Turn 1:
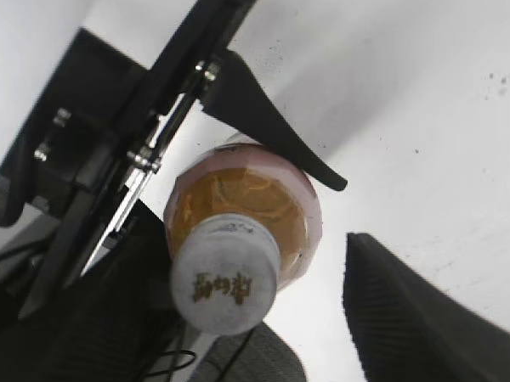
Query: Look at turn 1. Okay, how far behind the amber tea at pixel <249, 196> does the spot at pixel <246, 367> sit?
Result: 103.6 cm
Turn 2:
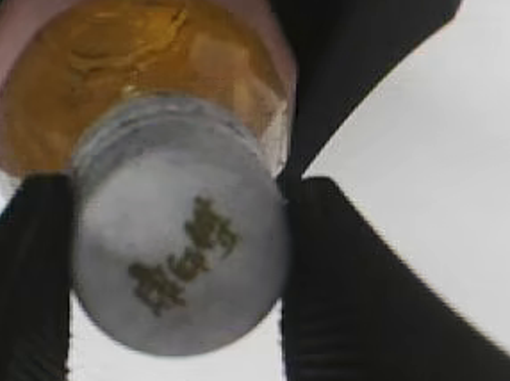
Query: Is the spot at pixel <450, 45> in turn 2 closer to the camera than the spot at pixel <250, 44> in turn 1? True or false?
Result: false
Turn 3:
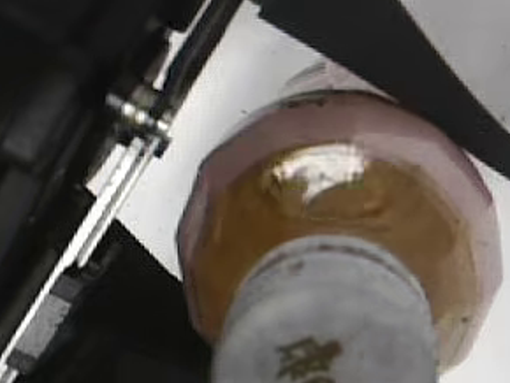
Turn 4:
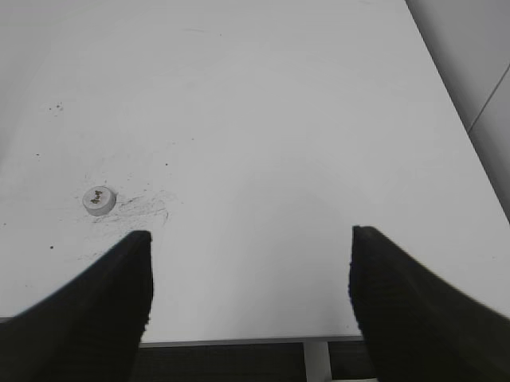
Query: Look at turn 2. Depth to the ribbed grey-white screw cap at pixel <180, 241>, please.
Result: 11.1 cm
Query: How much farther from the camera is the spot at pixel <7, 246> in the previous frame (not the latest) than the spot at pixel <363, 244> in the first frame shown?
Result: 4.9 cm
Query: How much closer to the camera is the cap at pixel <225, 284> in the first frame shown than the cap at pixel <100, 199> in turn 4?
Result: 28.5 cm
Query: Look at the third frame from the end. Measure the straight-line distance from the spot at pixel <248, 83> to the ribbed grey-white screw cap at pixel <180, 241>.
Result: 4.4 cm
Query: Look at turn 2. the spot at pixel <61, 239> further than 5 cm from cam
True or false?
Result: true
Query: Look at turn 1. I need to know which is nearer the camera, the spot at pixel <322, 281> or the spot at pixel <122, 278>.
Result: the spot at pixel <122, 278>
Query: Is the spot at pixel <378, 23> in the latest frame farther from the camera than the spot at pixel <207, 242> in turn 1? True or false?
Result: true
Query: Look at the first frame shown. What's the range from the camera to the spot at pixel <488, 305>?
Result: 33.1 cm
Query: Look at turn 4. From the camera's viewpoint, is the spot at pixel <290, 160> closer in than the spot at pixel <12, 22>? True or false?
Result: true
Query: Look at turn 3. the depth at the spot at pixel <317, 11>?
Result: 15.5 cm
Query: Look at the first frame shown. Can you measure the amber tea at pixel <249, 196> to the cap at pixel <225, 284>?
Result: 4.0 cm
